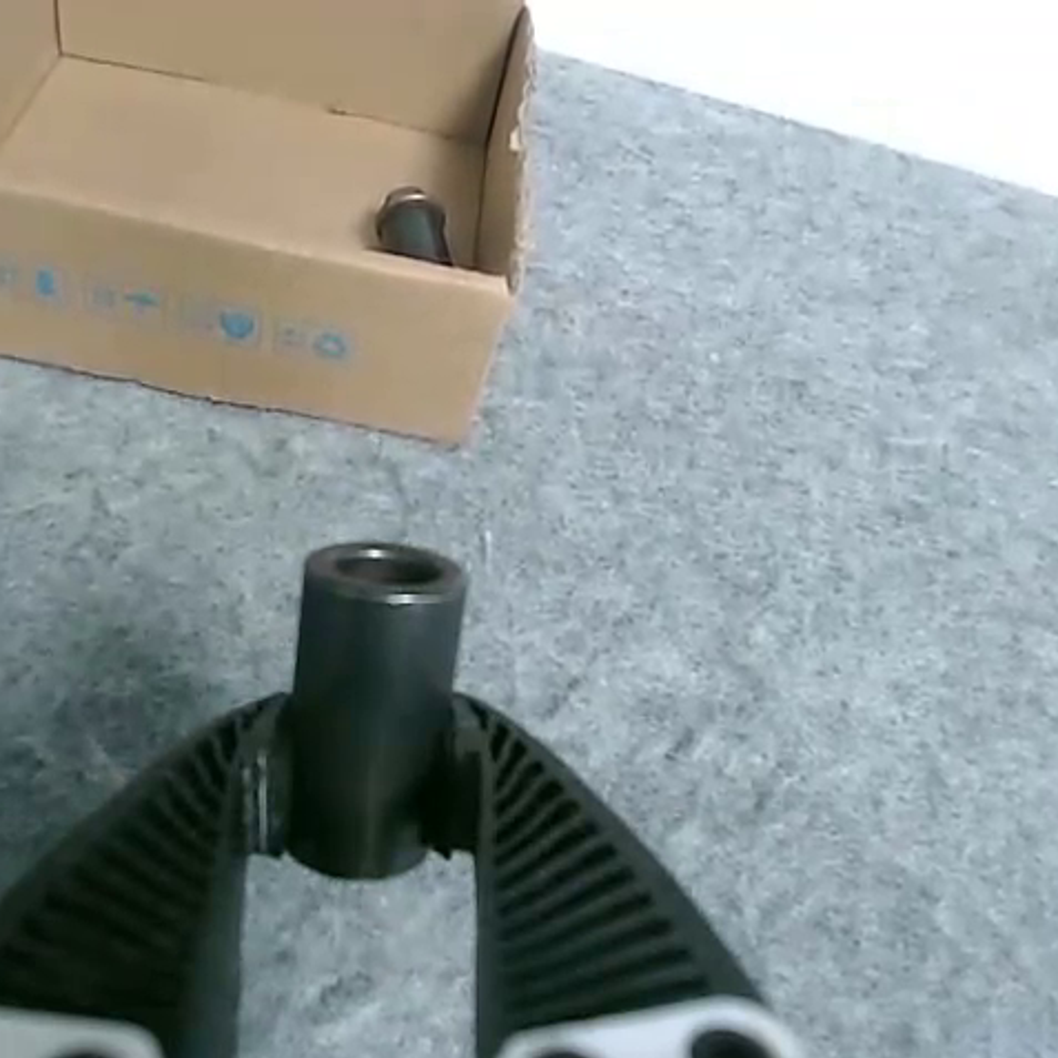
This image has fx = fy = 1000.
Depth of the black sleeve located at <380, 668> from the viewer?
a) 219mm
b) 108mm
b)
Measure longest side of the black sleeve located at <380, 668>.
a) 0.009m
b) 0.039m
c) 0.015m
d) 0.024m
b)
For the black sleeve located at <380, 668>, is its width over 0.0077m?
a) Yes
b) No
a)
